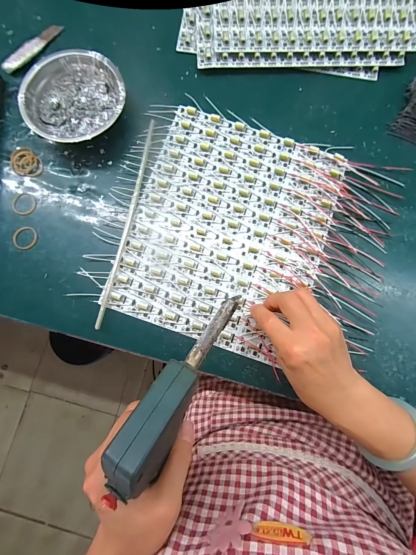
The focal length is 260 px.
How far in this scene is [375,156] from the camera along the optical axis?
35.8cm

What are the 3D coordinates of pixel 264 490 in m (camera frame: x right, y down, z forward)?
(0.050, 0.188, 0.229)

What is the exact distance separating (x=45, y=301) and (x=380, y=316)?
1.348ft

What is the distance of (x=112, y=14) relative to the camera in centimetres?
38.4

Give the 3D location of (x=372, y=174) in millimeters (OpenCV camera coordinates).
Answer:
(225, -140, 354)

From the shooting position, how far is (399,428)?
0.245 m

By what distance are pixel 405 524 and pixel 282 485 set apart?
0.814 feet

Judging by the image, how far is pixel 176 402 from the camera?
0.608 feet

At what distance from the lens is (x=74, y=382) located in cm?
99.7

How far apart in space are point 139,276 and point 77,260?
0.081 metres

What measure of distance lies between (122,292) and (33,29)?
41.7cm

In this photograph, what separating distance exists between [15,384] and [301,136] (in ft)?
3.792

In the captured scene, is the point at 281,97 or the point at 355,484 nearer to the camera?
the point at 355,484

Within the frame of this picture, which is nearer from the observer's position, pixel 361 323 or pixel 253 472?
pixel 253 472

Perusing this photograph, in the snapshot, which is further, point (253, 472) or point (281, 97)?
point (281, 97)

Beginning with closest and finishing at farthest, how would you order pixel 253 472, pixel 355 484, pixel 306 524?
pixel 306 524 → pixel 253 472 → pixel 355 484

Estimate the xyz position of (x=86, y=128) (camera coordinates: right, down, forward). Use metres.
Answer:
(-0.163, -0.199, 0.347)

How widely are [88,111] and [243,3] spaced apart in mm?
261

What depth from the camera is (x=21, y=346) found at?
2.989ft

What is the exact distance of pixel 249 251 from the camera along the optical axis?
33.0 centimetres

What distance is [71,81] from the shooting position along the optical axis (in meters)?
0.352

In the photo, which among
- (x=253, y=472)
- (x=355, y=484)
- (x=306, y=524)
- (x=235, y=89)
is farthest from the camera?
(x=235, y=89)

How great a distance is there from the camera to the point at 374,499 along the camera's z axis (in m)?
0.305
